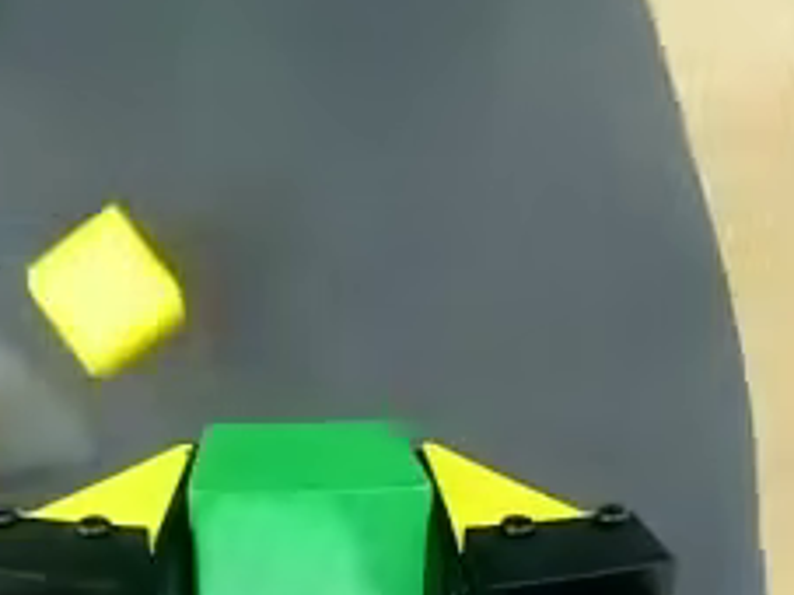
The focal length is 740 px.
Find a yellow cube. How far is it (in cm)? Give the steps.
Position in the image: (106, 292)
Edge pixels: (66, 240), (146, 346)
Size in pixels = √((146 − 66)² + (346 − 240)²) = 133 px
Actual size ≈ 3.5 cm
Distance = focal length × actual size ÷ size in pixels = 740 × 3.5 ÷ 133 = 19.5 cm
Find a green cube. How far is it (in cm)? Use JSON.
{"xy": [306, 512], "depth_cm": 9.3}
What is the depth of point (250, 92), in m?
0.232
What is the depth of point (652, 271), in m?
0.230
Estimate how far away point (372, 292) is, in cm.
21.8
